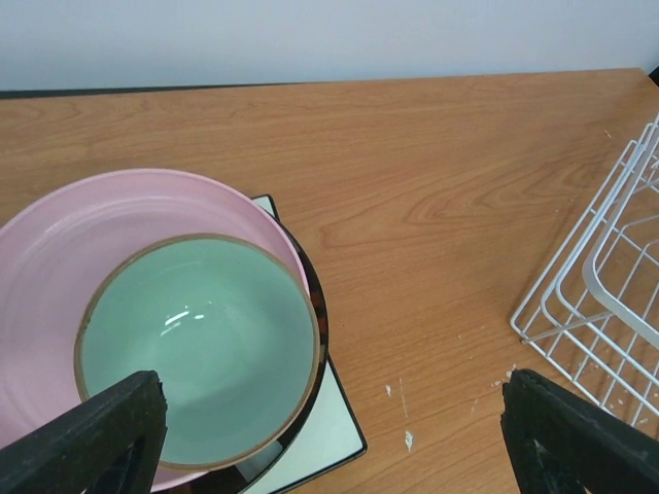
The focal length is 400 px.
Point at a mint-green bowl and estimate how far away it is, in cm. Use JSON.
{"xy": [204, 309], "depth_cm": 24.1}
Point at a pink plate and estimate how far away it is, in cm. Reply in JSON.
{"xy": [69, 239], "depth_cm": 26.1}
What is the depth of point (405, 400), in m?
0.32
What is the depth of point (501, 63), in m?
0.57
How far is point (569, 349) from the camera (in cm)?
37.8
